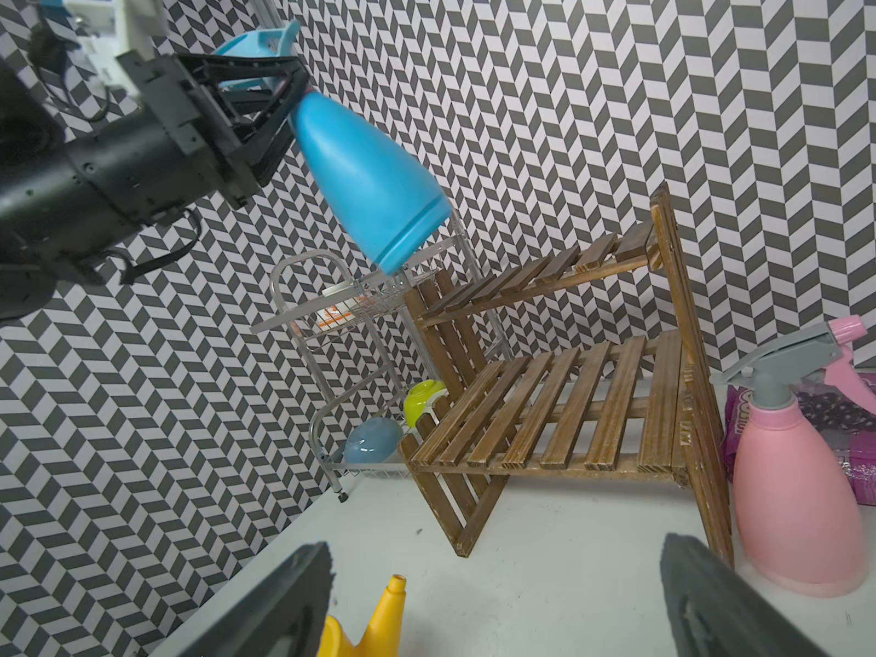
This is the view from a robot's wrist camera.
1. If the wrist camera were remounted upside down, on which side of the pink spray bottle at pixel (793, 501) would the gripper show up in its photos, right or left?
right
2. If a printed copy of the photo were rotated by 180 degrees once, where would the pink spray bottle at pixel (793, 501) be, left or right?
left
